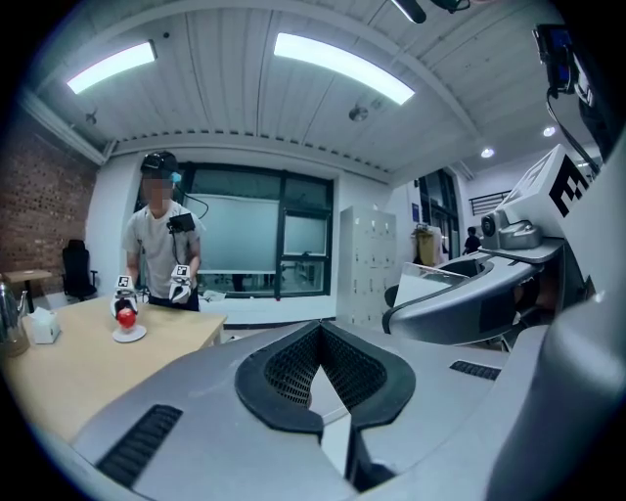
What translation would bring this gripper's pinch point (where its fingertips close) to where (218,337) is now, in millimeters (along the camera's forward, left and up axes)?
(520, 536, -415)

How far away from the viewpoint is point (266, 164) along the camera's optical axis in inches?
87.51

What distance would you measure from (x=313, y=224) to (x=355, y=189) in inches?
40.44

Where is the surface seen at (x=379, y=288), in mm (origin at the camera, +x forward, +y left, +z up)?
(2160, -942, -608)

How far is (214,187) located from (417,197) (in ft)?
14.418

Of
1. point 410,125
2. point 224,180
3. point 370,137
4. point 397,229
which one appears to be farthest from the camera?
point 397,229

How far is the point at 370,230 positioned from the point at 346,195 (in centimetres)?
84.0

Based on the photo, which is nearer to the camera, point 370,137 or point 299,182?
point 370,137

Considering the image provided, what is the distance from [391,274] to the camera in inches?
88.81

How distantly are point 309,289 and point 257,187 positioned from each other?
2024 millimetres

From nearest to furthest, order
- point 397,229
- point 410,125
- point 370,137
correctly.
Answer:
point 410,125
point 370,137
point 397,229

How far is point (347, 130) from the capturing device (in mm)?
1775

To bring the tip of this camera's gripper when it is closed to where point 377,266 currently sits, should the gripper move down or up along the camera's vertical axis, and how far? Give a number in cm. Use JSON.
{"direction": "down", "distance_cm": 21.5}

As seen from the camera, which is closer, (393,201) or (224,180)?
(224,180)

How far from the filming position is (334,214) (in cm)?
262.8

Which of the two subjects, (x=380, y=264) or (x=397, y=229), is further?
(x=397, y=229)

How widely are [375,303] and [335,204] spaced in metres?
1.814

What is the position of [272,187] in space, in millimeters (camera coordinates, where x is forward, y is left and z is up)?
(2425, 804, 1084)

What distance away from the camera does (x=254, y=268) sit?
7.403 feet

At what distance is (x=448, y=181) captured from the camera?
4.746m

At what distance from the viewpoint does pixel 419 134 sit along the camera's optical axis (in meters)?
1.582

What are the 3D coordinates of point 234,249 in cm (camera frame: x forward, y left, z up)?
(215.5, 132.6, 0.0)

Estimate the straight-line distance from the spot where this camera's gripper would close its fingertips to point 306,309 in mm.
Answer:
2249

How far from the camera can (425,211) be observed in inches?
152.06

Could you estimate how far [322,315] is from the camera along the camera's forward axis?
2.262m

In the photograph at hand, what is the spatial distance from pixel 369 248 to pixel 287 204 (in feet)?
5.089

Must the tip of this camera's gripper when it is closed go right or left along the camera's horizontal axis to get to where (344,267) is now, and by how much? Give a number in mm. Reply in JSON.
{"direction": "right", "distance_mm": 392}
